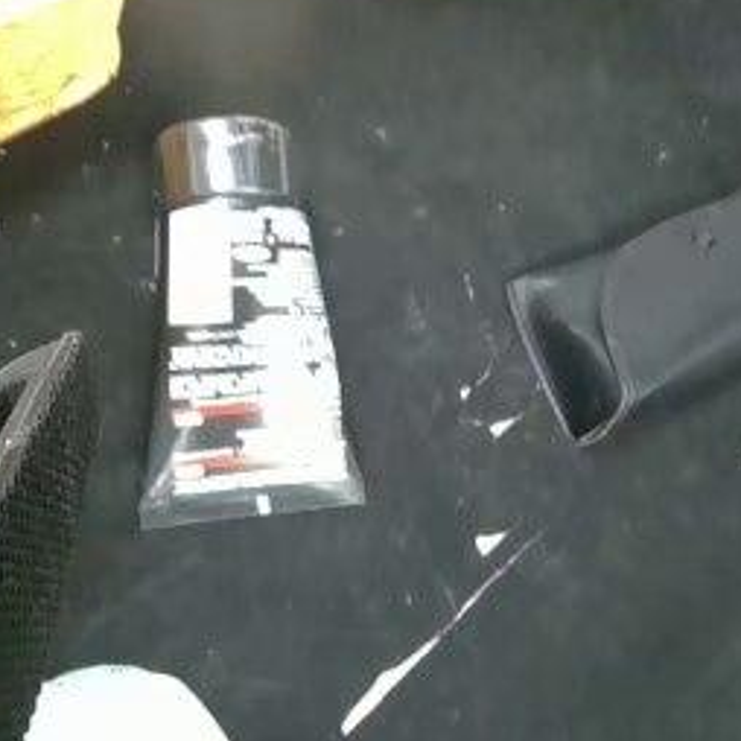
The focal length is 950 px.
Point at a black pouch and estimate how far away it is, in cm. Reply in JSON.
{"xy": [649, 316], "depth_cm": 37.7}
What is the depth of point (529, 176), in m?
0.40
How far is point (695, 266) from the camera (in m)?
0.38
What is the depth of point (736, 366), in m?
0.40
